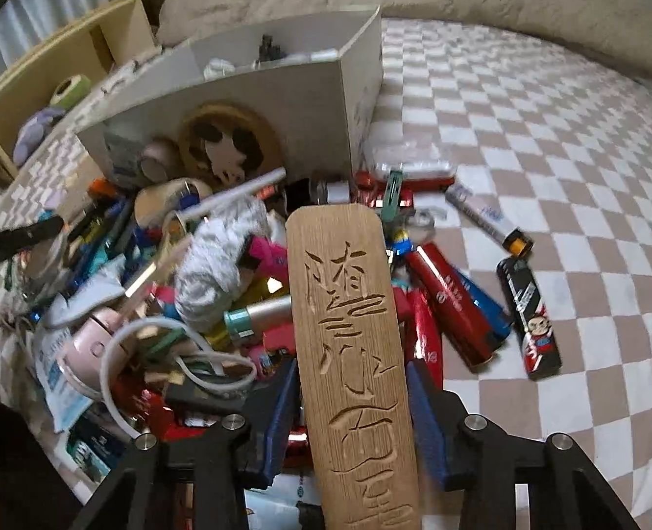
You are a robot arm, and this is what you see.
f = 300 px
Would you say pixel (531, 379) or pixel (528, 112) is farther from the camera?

pixel (528, 112)

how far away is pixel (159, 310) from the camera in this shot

16.6 cm

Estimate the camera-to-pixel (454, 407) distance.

7.4 cm

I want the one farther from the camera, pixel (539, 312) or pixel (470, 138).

pixel (470, 138)

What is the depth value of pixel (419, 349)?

15.6 cm

